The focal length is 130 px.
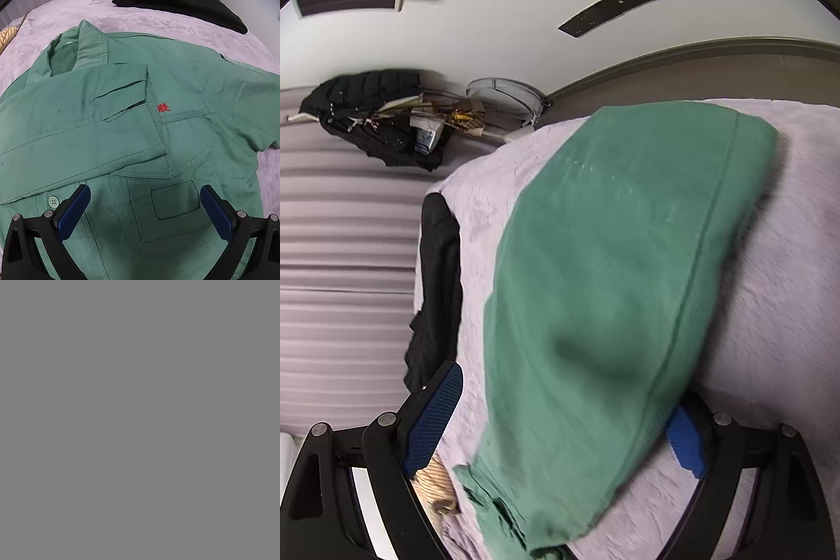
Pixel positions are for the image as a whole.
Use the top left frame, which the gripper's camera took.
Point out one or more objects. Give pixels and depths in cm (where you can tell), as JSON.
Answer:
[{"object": "chest pocket", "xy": [176, 204], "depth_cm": 14.3}, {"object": "black garment", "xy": [187, 8]}, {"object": "green work jacket", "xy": [176, 140], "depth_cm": 16.3}, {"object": "lilac bedspread", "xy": [122, 17]}]

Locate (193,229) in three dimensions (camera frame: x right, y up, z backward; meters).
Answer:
(0.069, -0.114, -0.132)

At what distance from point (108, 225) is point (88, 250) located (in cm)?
5.1

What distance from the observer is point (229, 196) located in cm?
14.4

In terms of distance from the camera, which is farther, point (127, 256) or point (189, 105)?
point (189, 105)

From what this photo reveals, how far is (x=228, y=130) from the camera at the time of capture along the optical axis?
0.163m

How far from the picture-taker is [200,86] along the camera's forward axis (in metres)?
0.181

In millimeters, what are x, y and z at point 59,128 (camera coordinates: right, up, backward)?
(-114, 17, -165)

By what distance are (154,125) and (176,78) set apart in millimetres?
86

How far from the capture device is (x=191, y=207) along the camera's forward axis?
0.142 meters

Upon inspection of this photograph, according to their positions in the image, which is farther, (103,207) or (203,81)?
(203,81)

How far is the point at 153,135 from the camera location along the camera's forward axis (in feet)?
0.537

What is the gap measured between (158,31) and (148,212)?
324 mm

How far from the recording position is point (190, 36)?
8.53 inches

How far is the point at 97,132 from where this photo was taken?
164mm

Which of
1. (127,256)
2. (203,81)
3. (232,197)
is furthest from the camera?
(203,81)

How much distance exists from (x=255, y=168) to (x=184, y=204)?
136 millimetres

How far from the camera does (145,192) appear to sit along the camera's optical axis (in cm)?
14.7
